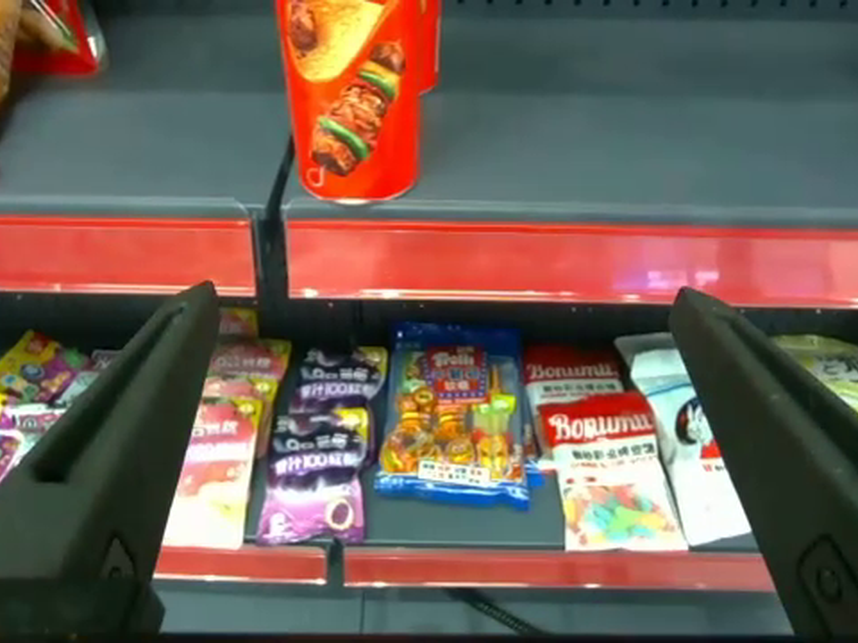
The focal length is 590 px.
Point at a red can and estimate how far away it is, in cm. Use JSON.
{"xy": [358, 99], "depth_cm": 26.3}
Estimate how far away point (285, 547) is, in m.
0.585
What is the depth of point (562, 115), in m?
0.372
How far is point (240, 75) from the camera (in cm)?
40.9
